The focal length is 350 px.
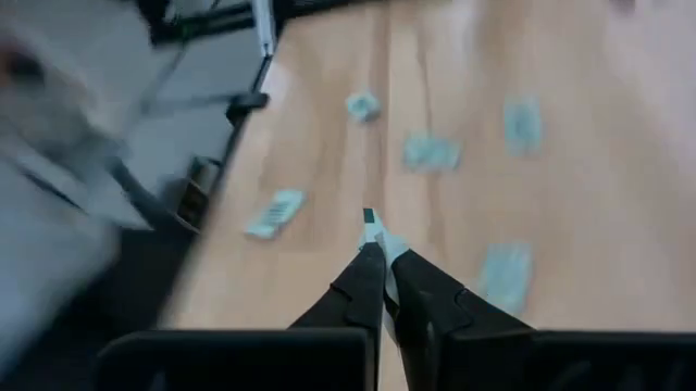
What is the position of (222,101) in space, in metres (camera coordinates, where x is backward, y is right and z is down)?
(-0.493, -0.179, -0.135)

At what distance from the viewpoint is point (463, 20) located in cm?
46.3

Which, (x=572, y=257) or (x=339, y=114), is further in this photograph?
(x=339, y=114)

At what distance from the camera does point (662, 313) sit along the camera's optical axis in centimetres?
21.6

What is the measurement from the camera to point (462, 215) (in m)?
0.29

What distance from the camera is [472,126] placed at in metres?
0.35

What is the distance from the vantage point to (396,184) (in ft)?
1.07

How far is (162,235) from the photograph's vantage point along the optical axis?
1.154ft

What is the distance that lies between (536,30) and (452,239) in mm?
300

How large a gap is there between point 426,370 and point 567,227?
0.24m

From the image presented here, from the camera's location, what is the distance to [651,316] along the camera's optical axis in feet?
0.71

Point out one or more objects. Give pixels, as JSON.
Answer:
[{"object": "small pale green-white paper sachet", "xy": [374, 230]}]

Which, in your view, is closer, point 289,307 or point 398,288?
point 398,288

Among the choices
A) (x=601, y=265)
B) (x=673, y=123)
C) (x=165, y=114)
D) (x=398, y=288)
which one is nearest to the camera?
(x=398, y=288)

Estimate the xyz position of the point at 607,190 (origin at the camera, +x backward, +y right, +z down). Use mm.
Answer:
(-272, 200, -6)

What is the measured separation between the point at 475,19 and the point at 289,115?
0.900 feet

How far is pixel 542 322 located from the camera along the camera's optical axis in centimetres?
22.9

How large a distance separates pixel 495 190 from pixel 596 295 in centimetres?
10.5
